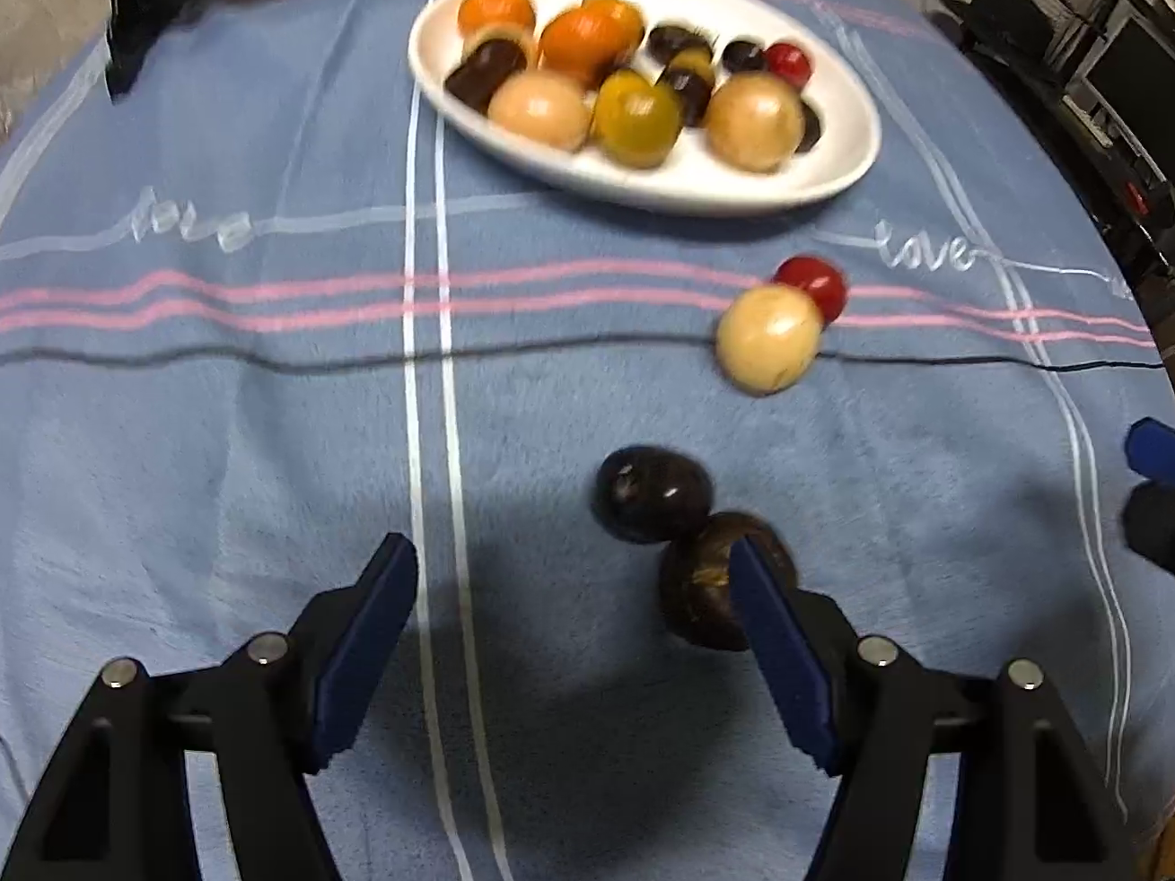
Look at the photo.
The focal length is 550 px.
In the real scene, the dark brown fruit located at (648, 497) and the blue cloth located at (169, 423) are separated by 168 mm, point to point.
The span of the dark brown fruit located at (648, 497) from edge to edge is 36 mm.
